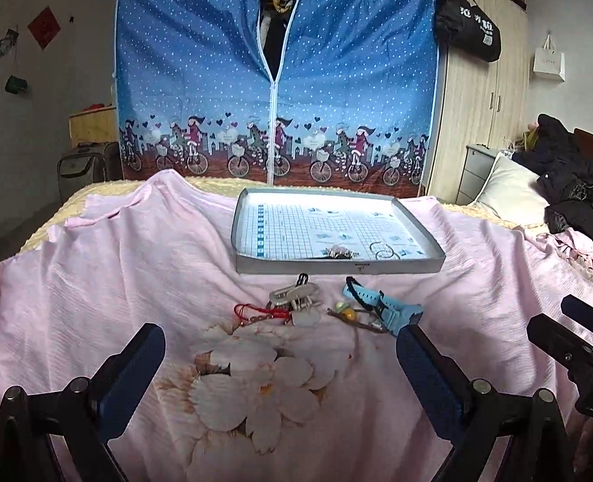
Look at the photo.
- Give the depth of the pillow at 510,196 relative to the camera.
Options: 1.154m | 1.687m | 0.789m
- 0.789m
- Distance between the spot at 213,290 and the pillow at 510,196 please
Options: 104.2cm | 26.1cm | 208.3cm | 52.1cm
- 104.2cm
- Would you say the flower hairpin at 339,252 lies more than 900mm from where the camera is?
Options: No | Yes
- No
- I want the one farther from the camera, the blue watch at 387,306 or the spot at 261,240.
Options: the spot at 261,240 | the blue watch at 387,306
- the spot at 261,240
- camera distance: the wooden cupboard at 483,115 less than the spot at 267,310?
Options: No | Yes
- No
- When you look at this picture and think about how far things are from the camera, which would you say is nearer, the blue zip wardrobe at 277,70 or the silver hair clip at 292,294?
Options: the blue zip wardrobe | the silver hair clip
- the silver hair clip
